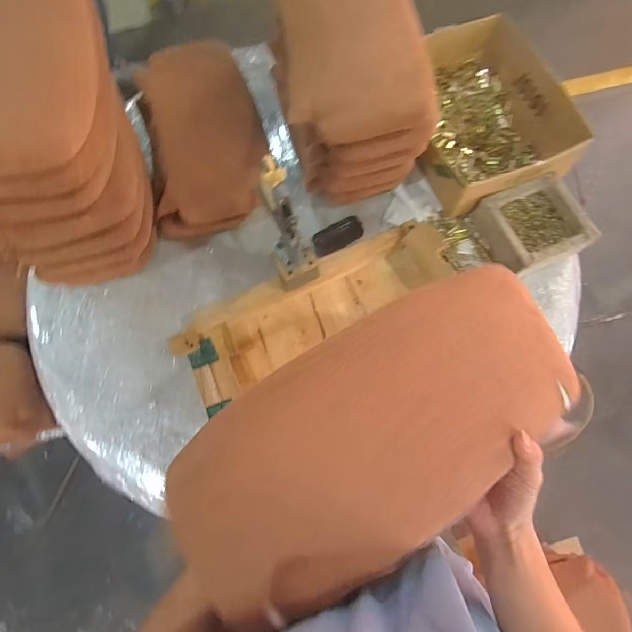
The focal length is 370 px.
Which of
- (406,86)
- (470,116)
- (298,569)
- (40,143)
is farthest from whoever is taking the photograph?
(470,116)

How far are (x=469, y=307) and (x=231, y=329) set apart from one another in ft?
1.52

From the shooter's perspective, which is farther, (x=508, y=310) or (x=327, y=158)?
(x=327, y=158)

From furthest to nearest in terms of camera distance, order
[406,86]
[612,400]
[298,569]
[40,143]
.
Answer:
[612,400] → [406,86] → [40,143] → [298,569]

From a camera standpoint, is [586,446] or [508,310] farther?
[586,446]

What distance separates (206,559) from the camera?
0.30 meters

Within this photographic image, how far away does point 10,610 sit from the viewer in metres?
1.36

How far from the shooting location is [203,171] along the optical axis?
73.6 cm

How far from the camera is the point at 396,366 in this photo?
1.119 feet

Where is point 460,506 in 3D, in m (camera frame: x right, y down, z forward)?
(0.138, 0.182, 0.351)

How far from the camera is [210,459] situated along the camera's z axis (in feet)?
1.03

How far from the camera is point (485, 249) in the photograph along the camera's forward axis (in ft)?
2.57

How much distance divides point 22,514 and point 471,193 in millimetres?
1921

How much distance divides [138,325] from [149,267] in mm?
127

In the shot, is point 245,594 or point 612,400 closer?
point 245,594

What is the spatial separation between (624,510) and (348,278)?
1511 millimetres

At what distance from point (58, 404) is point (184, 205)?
45.8 cm

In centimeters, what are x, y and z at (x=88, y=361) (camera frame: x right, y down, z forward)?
(-45.3, 8.9, 73.1)

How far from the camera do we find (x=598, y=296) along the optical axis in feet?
5.26

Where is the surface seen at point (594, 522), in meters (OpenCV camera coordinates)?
(1.083, 0.803, 1.430)

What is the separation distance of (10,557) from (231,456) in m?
1.76

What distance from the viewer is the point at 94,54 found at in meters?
0.50

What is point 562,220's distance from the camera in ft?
2.49
